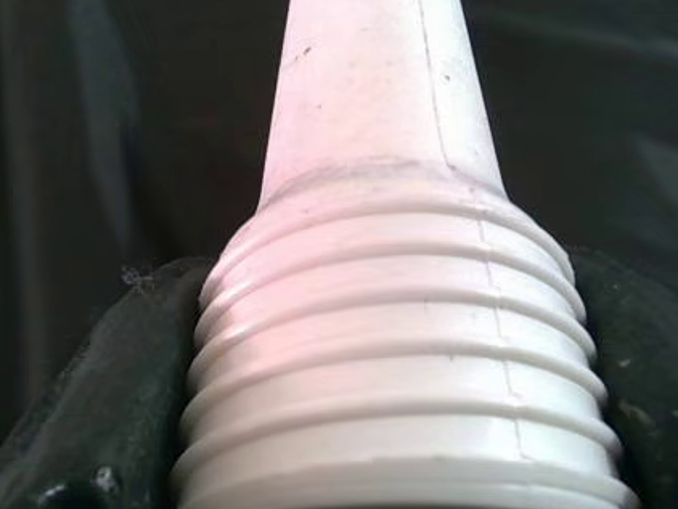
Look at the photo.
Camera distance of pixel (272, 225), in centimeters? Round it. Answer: 7 centimeters.
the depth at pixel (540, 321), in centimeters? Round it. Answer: 7 centimeters.
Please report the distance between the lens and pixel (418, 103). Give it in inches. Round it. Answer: 3 inches.
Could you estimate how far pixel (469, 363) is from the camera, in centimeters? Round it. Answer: 6 centimeters.
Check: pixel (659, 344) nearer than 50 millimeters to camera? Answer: No.
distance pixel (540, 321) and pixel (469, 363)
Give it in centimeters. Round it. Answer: 1 centimeter.
